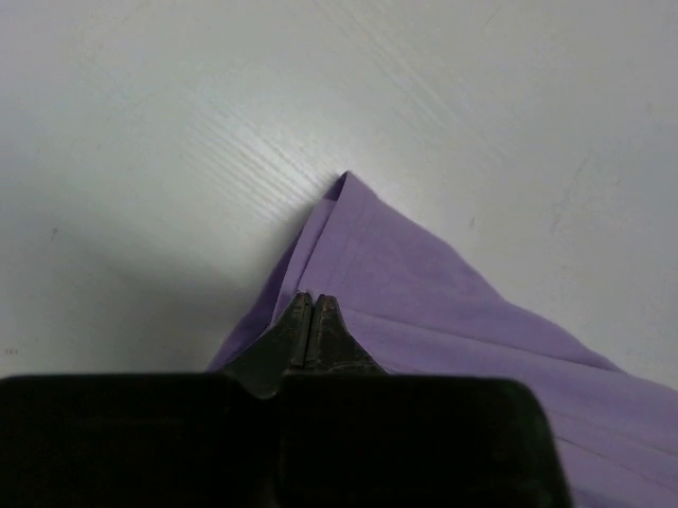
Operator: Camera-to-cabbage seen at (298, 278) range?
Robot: Cabbage not visible.
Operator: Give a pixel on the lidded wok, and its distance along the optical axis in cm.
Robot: No lidded wok in this image.
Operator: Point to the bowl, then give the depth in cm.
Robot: Bowl not visible.
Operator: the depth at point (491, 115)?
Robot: About 26.6 cm.
